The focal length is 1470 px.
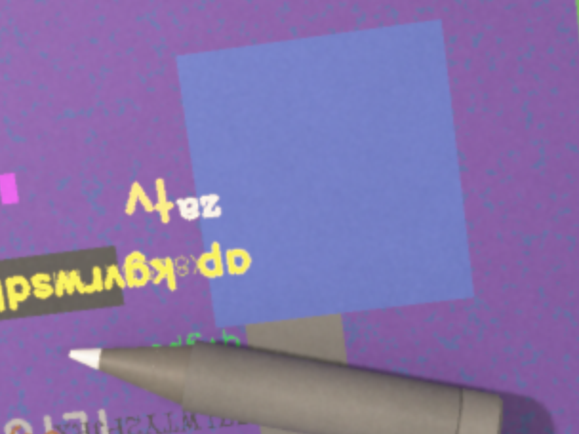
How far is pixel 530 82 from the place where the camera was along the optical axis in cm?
34.8

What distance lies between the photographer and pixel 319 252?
358 millimetres

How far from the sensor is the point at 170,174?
0.356 metres

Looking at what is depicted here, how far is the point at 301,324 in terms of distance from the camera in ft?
1.184
